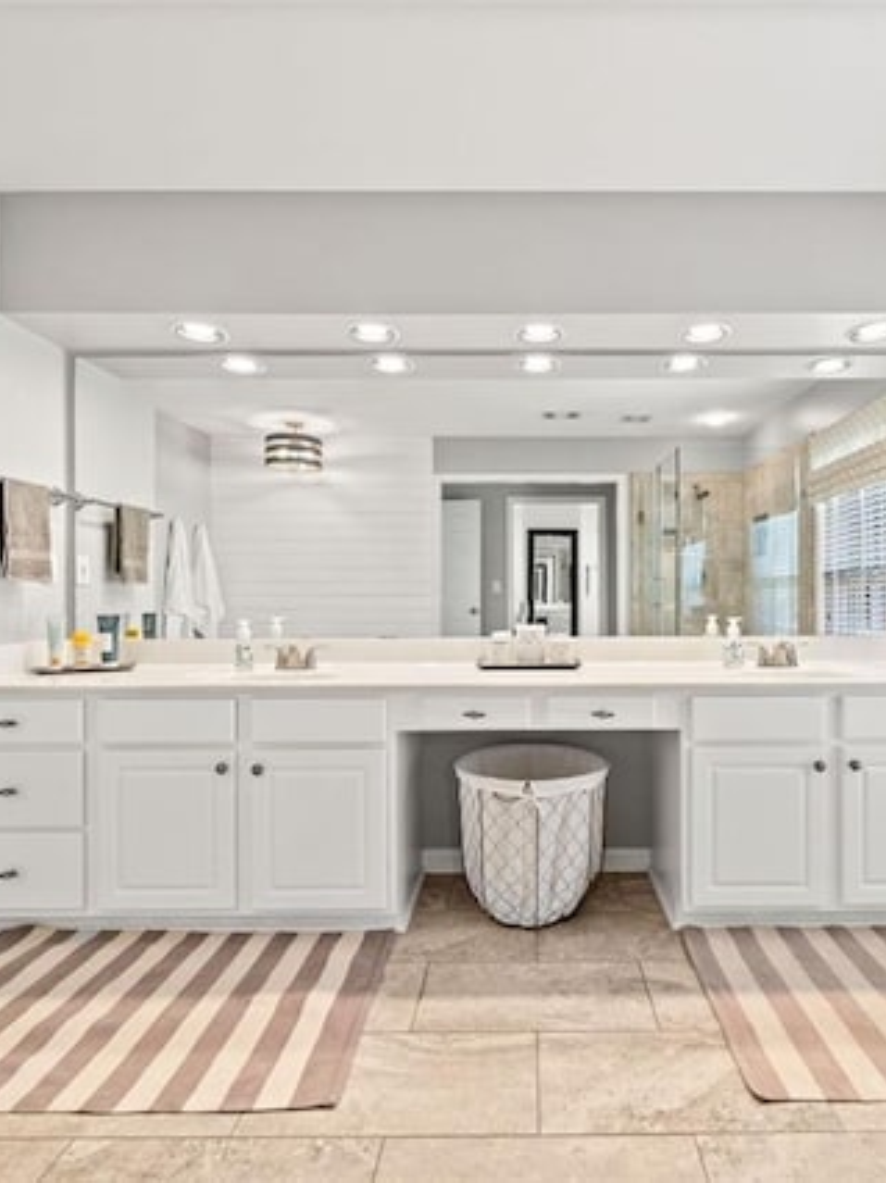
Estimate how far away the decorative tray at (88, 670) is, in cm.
292.2
